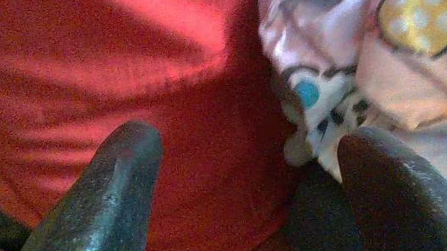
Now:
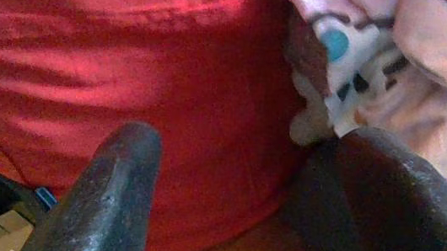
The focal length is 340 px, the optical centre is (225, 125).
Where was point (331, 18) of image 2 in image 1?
[302, 70]
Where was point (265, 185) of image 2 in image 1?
[265, 206]
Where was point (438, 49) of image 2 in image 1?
[392, 94]
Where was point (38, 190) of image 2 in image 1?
hidden
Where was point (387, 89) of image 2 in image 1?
[358, 124]
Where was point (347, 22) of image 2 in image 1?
[317, 71]
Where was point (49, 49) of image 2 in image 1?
[67, 123]
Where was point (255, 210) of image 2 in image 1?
[259, 230]
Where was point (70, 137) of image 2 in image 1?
hidden
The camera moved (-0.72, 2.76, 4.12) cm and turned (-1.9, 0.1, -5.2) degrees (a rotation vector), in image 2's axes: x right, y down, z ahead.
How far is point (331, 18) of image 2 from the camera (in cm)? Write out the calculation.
In image 1: (302, 70)
Lens distortion: small
With the camera's turn undone = (302, 70) rotated by (1.9, -0.1, 5.2) degrees = (307, 66)
Disparity in y = 66 − 18 = 48 px
Pixels from centre = 66 − 125 = -59 px
Depth = (focal length × move down − pixels from centre × move ahead) ÷ disparity = (340 × 2.76 − (-59) × 4.12) ÷ 48 = (938.4 − (-243.08)) ÷ 48 = 1181.48 ÷ 48 = 24.6 cm
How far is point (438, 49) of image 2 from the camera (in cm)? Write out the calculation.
In image 1: (392, 94)
Lens distortion: small
With the camera's turn undone = (392, 94) rotated by (1.9, -0.1, 5.2) degrees = (394, 98)
Disparity in y = 98 − 49 = 49 px
Pixels from centre = 98 − 125 = -27 px
Depth = (focal length × move down − pixels from centre × move ahead) ÷ disparity = (340 × 2.76 − (-27) × 4.12) ÷ 49 = (938.4 − (-111.24)) ÷ 49 = 1049.64 ÷ 49 = 21.4 cm
